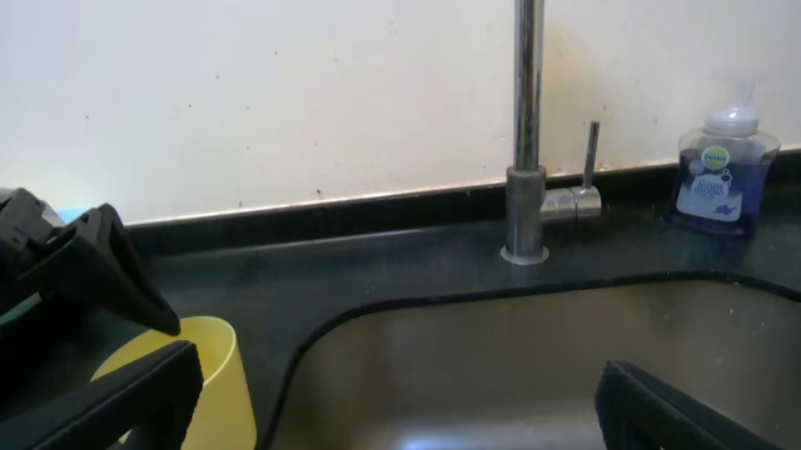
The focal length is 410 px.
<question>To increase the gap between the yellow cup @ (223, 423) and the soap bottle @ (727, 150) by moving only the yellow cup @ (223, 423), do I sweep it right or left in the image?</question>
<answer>Left</answer>
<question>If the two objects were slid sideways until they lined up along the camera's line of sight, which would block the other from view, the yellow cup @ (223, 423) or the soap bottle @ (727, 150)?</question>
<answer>The yellow cup</answer>
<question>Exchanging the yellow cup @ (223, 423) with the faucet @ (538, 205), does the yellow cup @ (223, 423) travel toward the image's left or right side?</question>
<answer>Right</answer>
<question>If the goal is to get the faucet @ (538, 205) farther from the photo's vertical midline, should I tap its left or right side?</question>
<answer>Left</answer>
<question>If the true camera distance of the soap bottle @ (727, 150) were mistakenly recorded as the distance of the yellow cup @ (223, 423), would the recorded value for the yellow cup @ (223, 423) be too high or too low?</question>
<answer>Too high</answer>
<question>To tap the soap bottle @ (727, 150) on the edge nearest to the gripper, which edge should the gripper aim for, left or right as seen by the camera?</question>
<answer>Left</answer>
